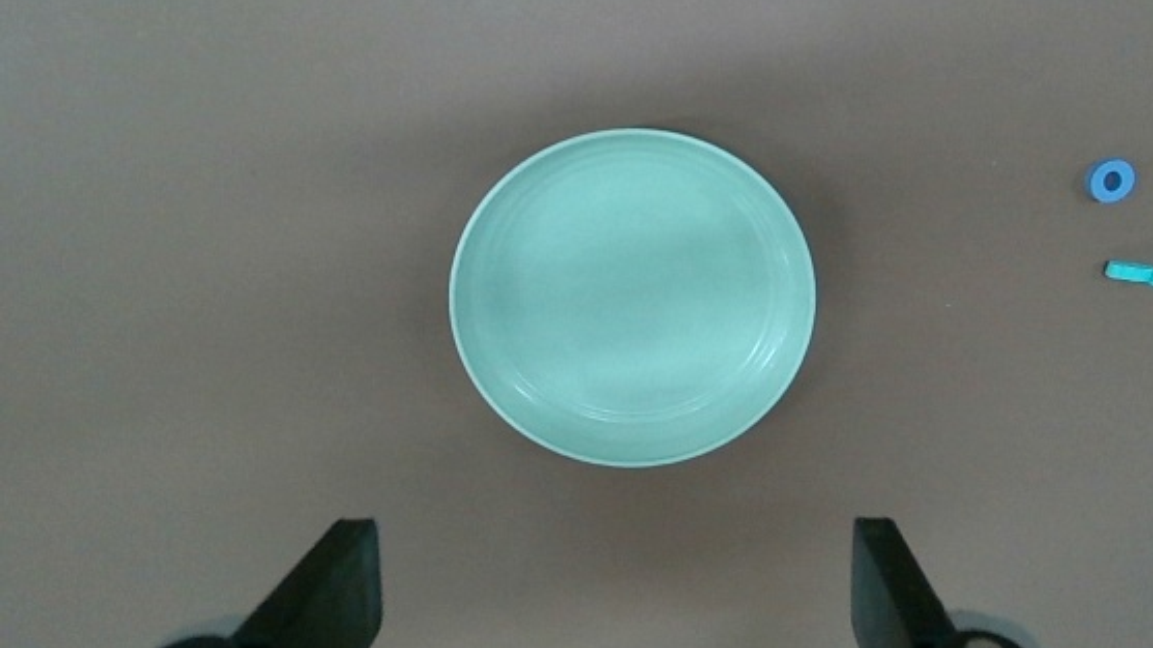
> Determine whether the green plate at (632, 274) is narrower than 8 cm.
No.
